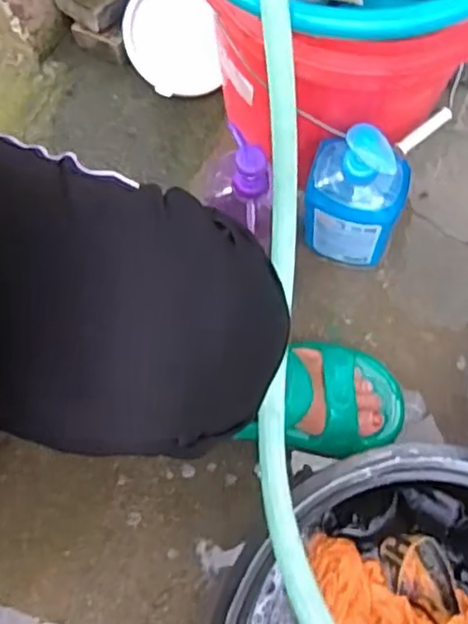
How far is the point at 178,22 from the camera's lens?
0.877m

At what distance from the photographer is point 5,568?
825mm

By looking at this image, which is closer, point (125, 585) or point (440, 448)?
point (440, 448)

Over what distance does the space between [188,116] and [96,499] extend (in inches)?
19.92

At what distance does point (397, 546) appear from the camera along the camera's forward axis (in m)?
0.710

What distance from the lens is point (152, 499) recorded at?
0.819 meters

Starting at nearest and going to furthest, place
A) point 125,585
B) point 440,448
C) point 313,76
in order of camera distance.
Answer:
point 313,76 < point 440,448 < point 125,585

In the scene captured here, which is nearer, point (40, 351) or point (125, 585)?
point (40, 351)

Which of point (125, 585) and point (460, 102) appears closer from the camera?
point (125, 585)

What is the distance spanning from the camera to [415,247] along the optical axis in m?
0.870

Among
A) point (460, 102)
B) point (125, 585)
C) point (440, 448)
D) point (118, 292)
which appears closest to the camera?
point (118, 292)

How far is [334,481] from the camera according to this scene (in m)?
0.643

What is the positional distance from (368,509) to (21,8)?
73.4 centimetres

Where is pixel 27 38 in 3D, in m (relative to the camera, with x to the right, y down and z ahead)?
(-0.279, -0.376, 0.880)

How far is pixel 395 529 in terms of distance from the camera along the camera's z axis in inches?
28.09

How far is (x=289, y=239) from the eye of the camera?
54.5 cm

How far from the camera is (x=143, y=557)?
808 mm

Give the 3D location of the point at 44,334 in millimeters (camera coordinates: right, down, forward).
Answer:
(-90, 8, 341)

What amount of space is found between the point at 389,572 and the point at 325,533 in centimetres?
7.5

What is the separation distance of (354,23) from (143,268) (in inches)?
9.76

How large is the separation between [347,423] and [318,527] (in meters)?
0.111

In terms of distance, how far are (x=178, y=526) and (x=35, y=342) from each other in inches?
20.46

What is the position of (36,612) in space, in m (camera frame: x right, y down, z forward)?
(-0.206, 0.315, 0.812)
